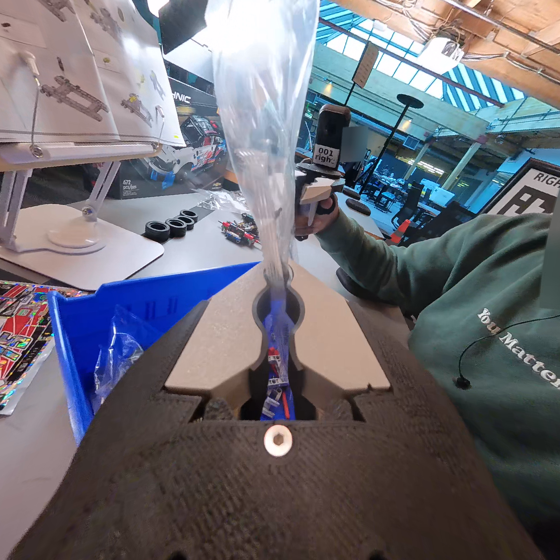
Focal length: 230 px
Q1. How much distance separates the camera from the part-built lego chassis at pixel <241, 230>?
A1. 56.7 centimetres

Q2. Going by depth from the camera, is the desk at pixel <194, 251> the nearer one relative to the instruction booklet at pixel <75, 75>?
A2. no

Q3. Can you estimate how far the part-built lego chassis at pixel <241, 230> is from the desk at pixel <194, 251>?
A3. 13.3 centimetres

Q4. How far does pixel <130, 276> lie from the point of view of this shot?
A4. 36.4 centimetres

Q5. how about pixel <0, 462>, is it farther than 10 centimetres from the camera
A5. yes

